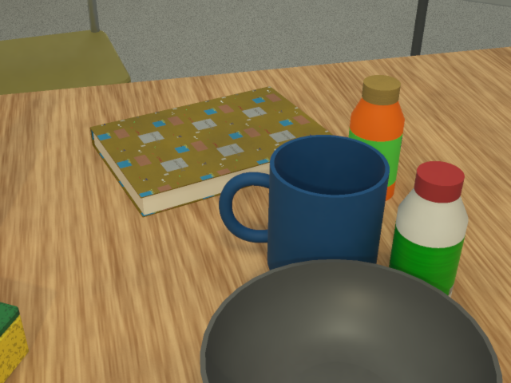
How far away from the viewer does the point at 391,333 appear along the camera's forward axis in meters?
0.448

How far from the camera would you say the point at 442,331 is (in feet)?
1.409

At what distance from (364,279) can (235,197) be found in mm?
178

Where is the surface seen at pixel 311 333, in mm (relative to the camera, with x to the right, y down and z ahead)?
(37, 94, 453)

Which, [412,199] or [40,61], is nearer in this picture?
[412,199]

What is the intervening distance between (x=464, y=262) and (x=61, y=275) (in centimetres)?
30.6

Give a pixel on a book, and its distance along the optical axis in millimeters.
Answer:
(198, 146), 634 millimeters

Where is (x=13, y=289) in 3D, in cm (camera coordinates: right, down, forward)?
(-17.5, 7.1, 50.0)

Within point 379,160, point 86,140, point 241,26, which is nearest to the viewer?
point 379,160

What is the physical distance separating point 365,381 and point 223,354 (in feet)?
0.299

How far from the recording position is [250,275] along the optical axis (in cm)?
51.6

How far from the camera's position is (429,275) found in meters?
0.459

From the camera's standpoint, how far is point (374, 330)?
17.79 inches

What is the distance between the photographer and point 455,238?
0.445m

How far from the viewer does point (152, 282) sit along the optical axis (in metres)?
0.509

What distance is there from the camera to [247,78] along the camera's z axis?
0.806 meters

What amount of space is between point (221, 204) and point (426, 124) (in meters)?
0.305

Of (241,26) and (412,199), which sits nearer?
(412,199)
